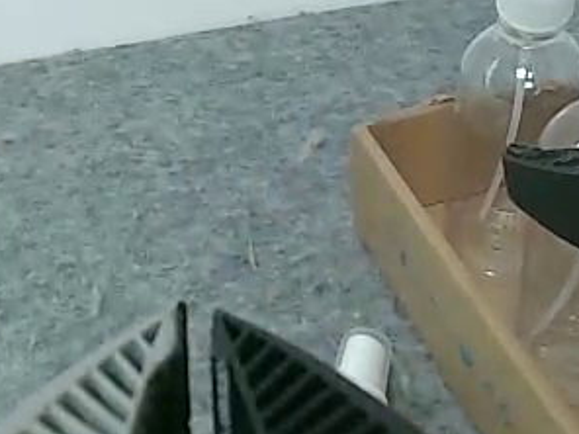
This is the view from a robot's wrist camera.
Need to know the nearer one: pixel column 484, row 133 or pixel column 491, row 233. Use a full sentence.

Of pixel column 484, row 133 and pixel column 491, row 233, the one in front from the camera's view is pixel column 484, row 133.

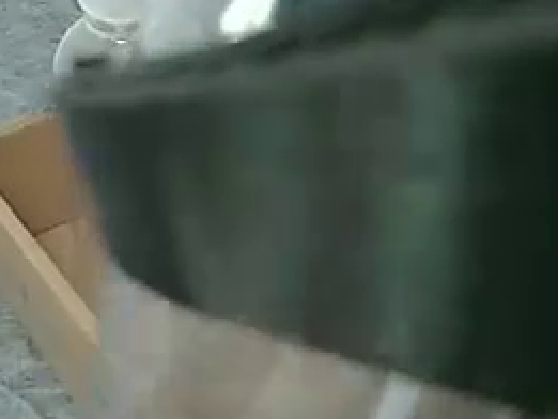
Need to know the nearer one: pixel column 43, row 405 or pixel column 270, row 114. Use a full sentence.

Of pixel column 43, row 405 and pixel column 270, row 114, the one in front from the camera's view is pixel column 270, row 114.

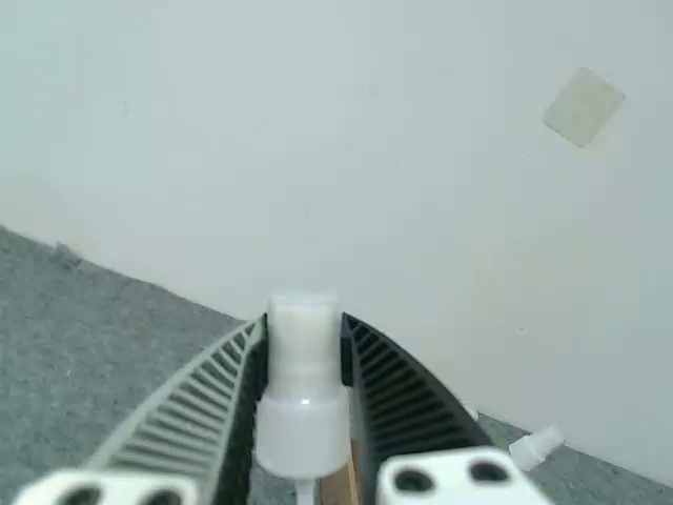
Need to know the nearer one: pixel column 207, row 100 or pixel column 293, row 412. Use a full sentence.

Of pixel column 207, row 100 and pixel column 293, row 412, the one in front from the camera's view is pixel column 293, row 412.

